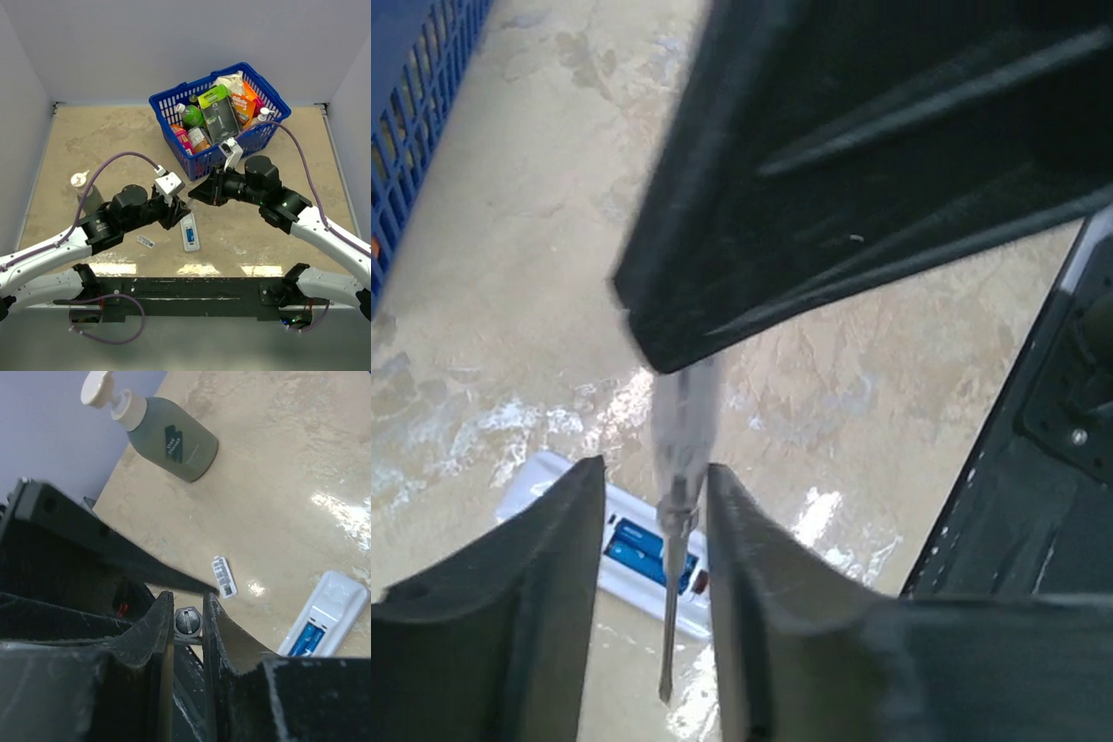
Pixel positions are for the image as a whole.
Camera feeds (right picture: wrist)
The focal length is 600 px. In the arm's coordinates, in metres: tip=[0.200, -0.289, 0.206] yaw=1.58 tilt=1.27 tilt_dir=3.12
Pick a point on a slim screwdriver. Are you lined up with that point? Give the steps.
Slim screwdriver: at (679, 441)
Where the gripper would land if lowered straight down: (653, 475)
Error right in the image ≈ 0.003 m
Error up in the image ≈ 0.000 m
Image right, in the arm's axes = (cos(yaw), sin(yaw)) = (cos(1.58), sin(1.58)) = (-0.009, 1.000)
Image up, in the arm's axes = (-sin(yaw), cos(yaw)) = (-1.000, -0.009)
Move = error right × image right + error up × image up = 0.003 × (-0.009, 1.000) + 0.000 × (-1.000, -0.009) = (0.000, 0.003) m
New position = tip + move = (0.200, -0.289) + (0.000, 0.003) = (0.200, -0.286) m
Length of the move = √(0.000² + 0.003²) = 0.003 m
Lined up (within 0.02 m)? 0.003 < 0.02, so yes
